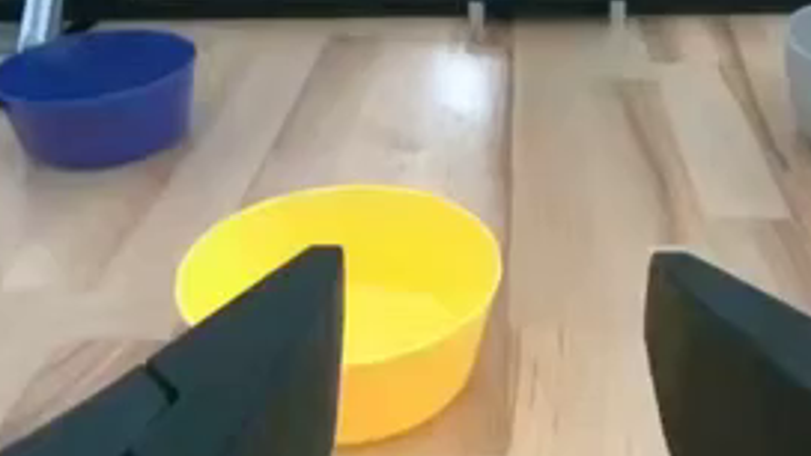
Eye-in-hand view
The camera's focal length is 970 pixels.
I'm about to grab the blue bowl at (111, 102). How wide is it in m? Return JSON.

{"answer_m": 0.098}

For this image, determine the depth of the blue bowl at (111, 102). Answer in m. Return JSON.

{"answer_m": 0.518}

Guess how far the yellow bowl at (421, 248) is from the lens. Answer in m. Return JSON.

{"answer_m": 0.398}

